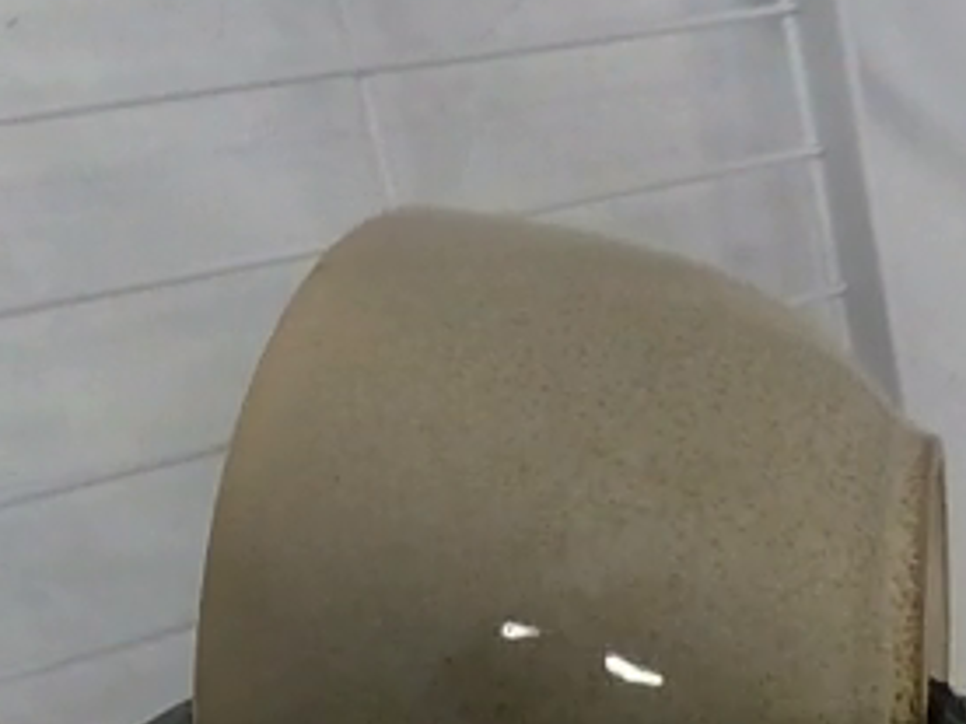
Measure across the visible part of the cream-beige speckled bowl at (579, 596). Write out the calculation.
Physical span ~ 6.8 cm
Edges: (197, 671), (943, 671)
Span in pixels = 943 - 197 = 746 px
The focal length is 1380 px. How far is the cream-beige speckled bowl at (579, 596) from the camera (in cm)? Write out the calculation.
Distance from the camera = focal length * physical span / span in pixels = 1380 * 6.8 / 746 = 12.6 cm
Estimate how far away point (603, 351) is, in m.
0.12
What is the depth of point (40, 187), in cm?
23.7
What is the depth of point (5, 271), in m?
0.24
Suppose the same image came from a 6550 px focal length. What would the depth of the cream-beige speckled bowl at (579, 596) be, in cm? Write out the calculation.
Distance from the camera = focal length * physical span / span in pixels = 6550 * 6.8 / 746 = 59.7 cm
